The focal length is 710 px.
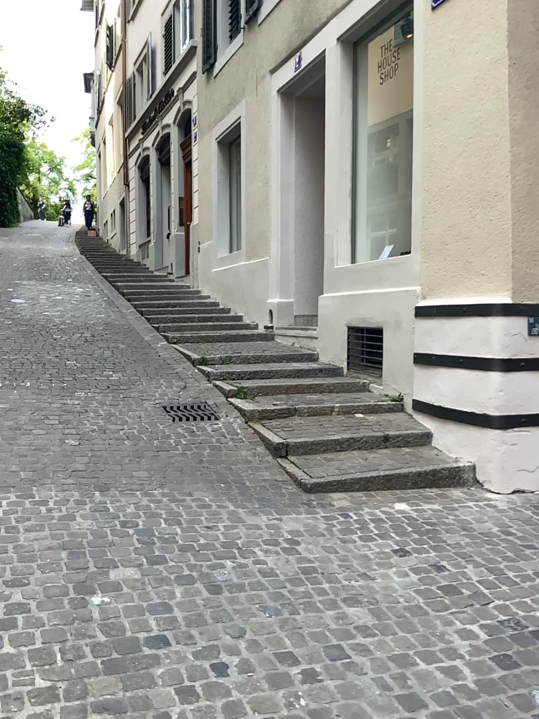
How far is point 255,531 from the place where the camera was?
3.57 metres

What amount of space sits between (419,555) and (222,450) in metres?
1.70

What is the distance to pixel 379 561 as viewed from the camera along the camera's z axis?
336 centimetres

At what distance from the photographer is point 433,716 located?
2269mm

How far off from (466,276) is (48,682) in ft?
12.1

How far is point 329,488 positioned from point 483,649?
173 cm

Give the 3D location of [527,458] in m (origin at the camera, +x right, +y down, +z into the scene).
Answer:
(1.64, 0.62, 4.58)

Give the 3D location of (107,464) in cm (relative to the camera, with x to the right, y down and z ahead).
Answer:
(-95, 62, 420)

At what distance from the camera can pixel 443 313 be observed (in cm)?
481

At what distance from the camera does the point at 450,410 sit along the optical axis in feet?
15.7

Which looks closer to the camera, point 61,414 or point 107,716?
point 107,716

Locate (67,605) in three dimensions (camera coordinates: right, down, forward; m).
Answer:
(-0.75, 0.91, 2.66)

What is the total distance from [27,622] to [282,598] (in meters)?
0.99

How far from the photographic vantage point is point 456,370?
4733mm

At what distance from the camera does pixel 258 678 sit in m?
2.37

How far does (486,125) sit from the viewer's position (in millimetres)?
4753

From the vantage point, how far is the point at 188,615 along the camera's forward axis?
2.70 m

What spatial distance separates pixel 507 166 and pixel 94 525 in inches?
132

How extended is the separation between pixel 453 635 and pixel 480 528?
120cm
